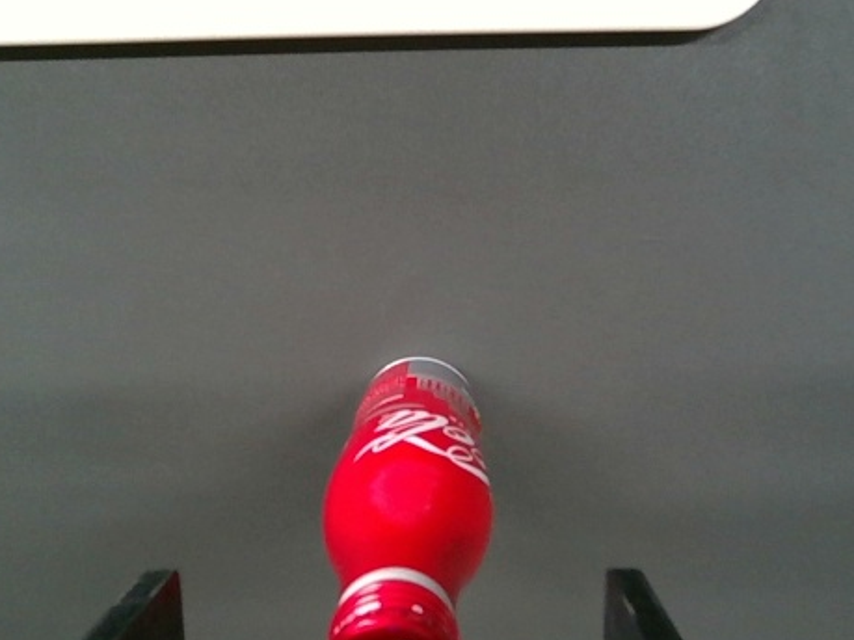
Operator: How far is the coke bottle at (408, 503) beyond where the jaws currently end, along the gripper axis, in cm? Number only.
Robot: 3.5
